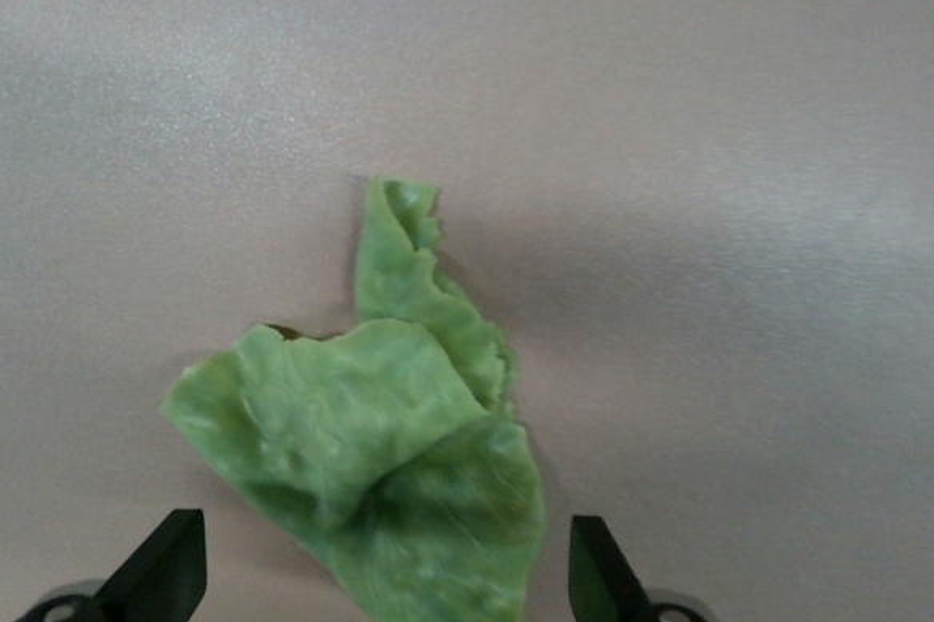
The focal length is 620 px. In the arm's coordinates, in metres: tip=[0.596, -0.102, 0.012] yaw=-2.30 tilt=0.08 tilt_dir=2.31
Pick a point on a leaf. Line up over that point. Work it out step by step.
Leaf: pixel (391, 472)
Spot straight below the gripper: (389, 534)
Error right in the picture ≈ 0.001 m
Error up in the picture ≈ 0.018 m
Picture right, in the arm's axes = (cos(yaw), sin(yaw)) = (cos(-2.30), sin(-2.30)) = (-0.666, -0.746)
Picture up, in the arm's axes = (-sin(yaw), cos(yaw)) = (0.746, -0.666)
Move = error right × picture right + error up × picture up = 0.001 × (-0.666, -0.746) + 0.018 × (0.746, -0.666) = (0.013, -0.013) m
New position = tip + move = (0.596, -0.102) + (0.013, -0.013) = (0.609, -0.115) m
Length of the move = √(0.013² + (-0.013)²) = 0.018 m
Lined up already (within 0.02 m)? 0.018 < 0.02, so yes
